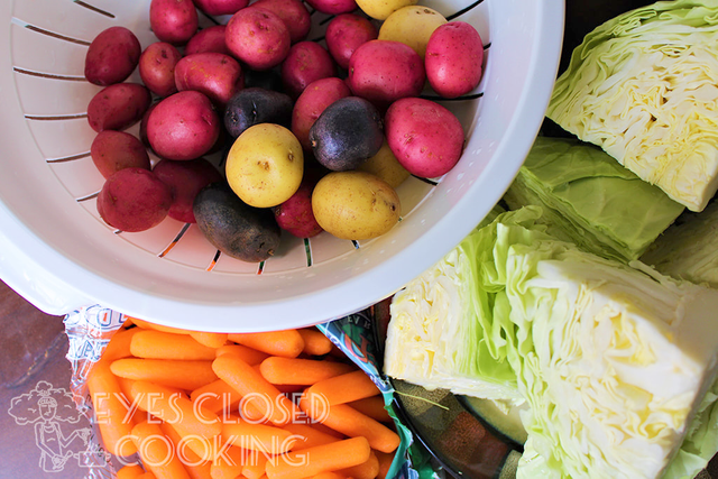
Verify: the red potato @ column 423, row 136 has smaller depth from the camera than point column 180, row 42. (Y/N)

Y

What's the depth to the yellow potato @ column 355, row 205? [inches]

9.9 in

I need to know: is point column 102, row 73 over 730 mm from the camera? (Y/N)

N

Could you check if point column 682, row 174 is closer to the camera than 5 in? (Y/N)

N

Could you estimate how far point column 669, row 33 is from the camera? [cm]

27.9 cm

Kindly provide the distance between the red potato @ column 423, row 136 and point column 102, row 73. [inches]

6.6 in

